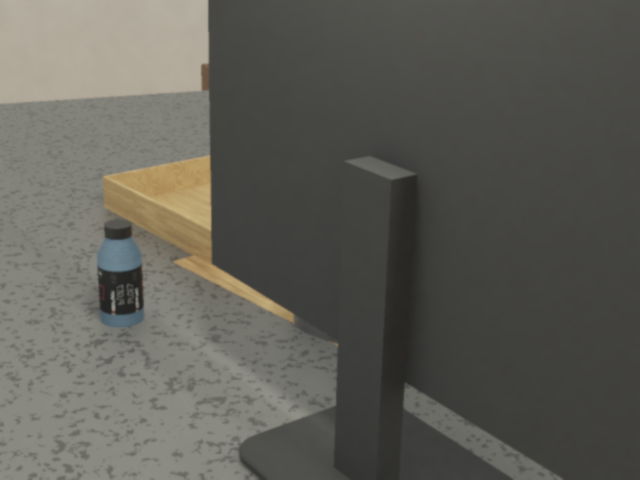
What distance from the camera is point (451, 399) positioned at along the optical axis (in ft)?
2.53

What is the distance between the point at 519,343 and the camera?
2.300ft

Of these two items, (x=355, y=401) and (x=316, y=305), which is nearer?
(x=355, y=401)

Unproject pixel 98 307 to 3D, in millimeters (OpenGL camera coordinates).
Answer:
(-255, -78, -1183)

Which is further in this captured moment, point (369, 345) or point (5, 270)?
point (5, 270)

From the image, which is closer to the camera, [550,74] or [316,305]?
[550,74]

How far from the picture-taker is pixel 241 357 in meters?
1.08

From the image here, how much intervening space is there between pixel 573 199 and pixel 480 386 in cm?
17.2

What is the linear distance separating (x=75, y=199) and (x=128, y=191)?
5.46 inches

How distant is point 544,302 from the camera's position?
0.68m

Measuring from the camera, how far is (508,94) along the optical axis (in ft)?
2.18

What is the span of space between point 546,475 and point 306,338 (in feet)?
1.08

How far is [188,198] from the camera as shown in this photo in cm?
154.3

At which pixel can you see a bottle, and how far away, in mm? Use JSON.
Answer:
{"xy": [120, 276], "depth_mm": 1114}

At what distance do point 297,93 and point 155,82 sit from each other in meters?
3.66

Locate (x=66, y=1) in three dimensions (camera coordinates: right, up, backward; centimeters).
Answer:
(-103.2, 97.1, -419.2)

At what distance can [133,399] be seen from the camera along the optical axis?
0.99 m

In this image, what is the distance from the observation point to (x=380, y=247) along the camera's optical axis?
0.76m
